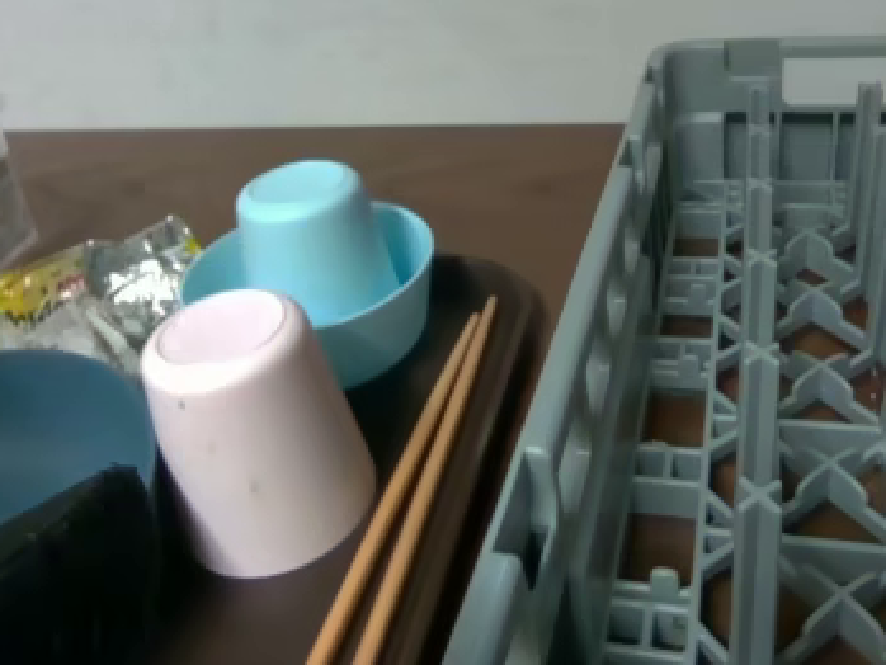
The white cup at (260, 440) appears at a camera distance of 26.7 centimetres.
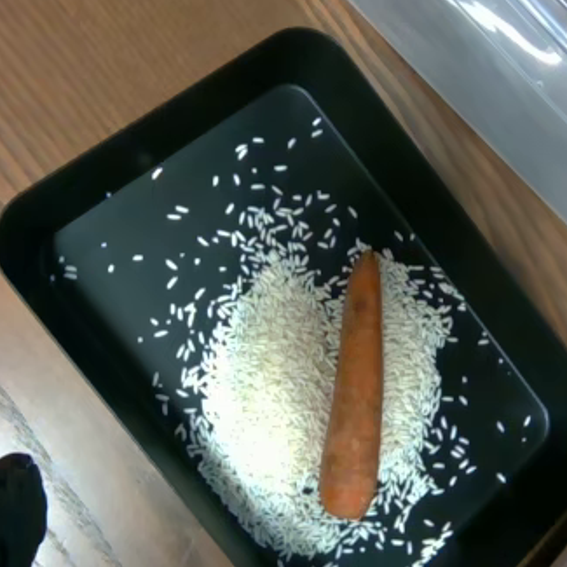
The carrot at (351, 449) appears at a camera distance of 26.3 centimetres.
